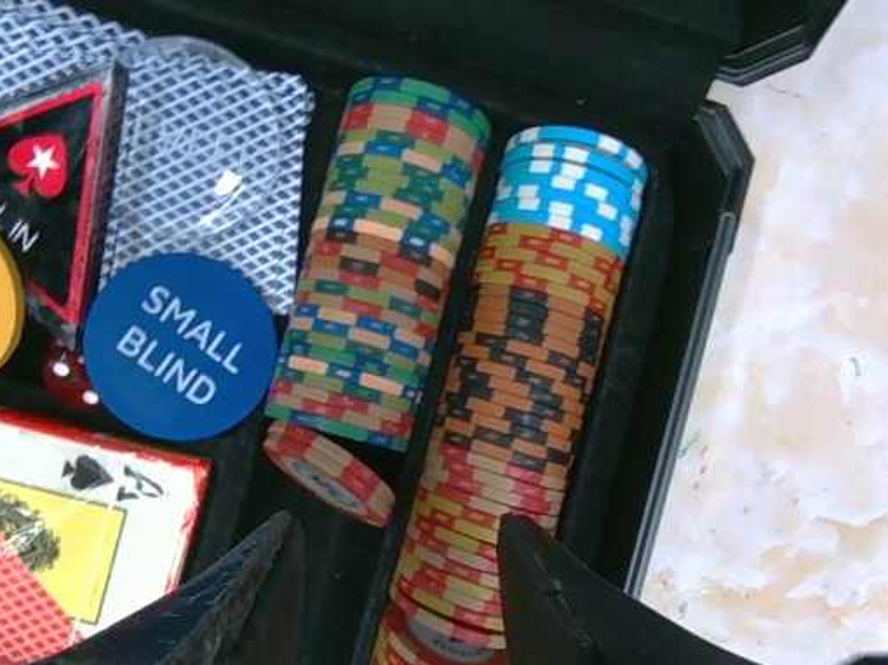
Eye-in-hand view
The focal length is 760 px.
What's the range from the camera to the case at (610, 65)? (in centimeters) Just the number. 18.4
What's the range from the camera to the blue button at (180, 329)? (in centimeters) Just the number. 19.5
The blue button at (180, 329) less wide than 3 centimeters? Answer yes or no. No.
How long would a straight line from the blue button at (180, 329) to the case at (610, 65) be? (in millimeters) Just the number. 127
